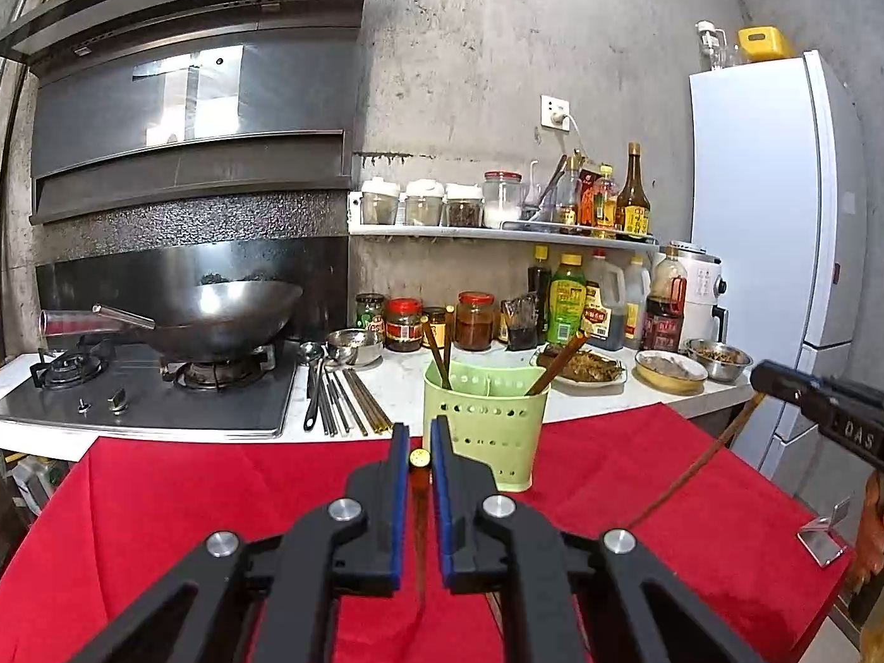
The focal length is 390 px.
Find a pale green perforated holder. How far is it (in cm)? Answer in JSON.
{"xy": [488, 419], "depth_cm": 41.6}
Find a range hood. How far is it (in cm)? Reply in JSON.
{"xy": [188, 97], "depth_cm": 63.6}
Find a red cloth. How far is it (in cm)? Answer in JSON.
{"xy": [175, 521], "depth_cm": 33.9}
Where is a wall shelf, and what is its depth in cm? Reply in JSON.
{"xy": [479, 233], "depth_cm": 78.6}
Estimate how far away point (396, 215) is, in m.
0.811
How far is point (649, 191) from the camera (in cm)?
97.3
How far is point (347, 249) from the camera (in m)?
0.877
